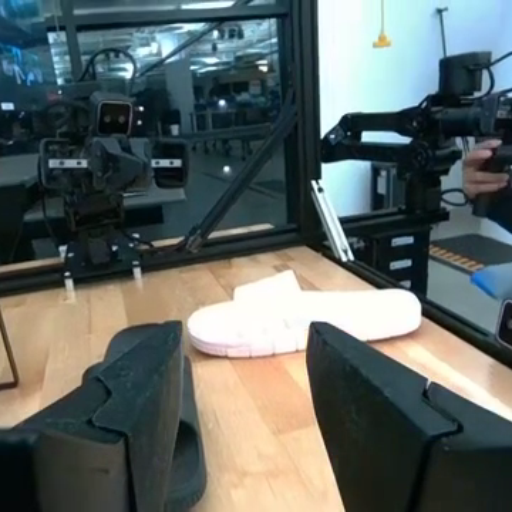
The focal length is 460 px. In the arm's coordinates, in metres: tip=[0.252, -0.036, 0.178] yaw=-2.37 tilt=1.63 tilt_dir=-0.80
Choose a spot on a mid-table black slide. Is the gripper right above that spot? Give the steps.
Mid-table black slide: pixel (188, 468)
Spot straight below the gripper: below the picture
Offset right in the picture ≈ -0.038 m
Offset up in the picture ≈ 0.150 m
Picture right, in the arm's axes = (cos(yaw), sin(yaw)) = (cos(-2.37), sin(-2.37)) = (-0.717, -0.697)
Picture up, in the arm's axes = (-sin(yaw), cos(yaw)) = (0.697, -0.717)
Move = offset right × picture right + offset up × picture up = -0.038 × (-0.717, -0.697) + 0.150 × (0.697, -0.717) = (0.132, -0.081) m
New position = tip + move = (0.252, -0.036) + (0.132, -0.081) = (0.384, -0.117) m
Distance to move = √(0.132² + (-0.081)²) = 0.155 m
Lined up (within 0.02 m)? 0.155 ≥ 0.02, so no
